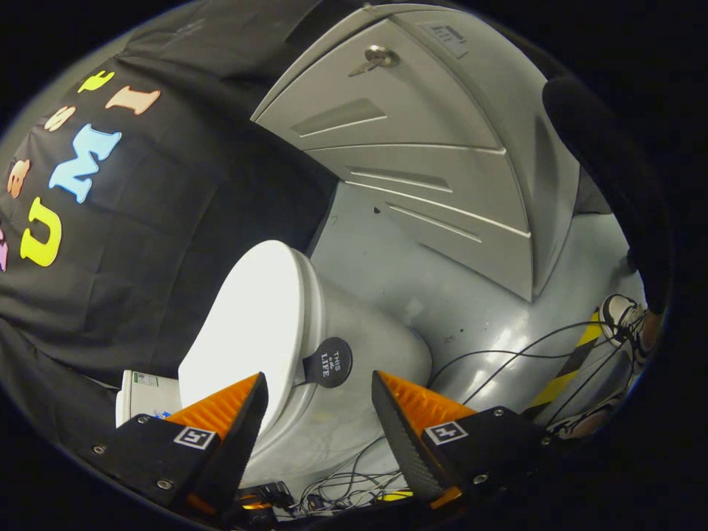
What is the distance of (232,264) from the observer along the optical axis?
38.76 inches

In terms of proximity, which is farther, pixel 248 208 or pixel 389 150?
pixel 248 208

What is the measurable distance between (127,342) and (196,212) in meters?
0.793

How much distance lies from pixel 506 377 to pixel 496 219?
362 mm

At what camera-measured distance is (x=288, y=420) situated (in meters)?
0.179

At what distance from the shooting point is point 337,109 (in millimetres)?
181

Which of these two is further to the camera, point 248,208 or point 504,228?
point 248,208

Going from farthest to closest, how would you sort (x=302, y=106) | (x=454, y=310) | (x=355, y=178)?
(x=454, y=310)
(x=355, y=178)
(x=302, y=106)

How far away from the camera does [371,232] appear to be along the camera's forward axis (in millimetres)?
743

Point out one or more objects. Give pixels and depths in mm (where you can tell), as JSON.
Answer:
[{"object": "grey floor", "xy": [470, 309], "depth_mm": 460}, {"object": "small dark round tag", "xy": [327, 361]}]

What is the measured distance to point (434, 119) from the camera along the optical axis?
125mm

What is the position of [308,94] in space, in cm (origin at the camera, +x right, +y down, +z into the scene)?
(-3.5, -18.8, 17.1)

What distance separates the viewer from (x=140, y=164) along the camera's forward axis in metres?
0.604

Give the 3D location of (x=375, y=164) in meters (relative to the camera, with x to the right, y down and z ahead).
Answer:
(0.030, -0.148, 0.286)

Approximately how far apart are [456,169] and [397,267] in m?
0.457

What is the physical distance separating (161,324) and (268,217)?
2.535 ft

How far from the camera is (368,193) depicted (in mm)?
450

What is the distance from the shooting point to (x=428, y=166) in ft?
0.664
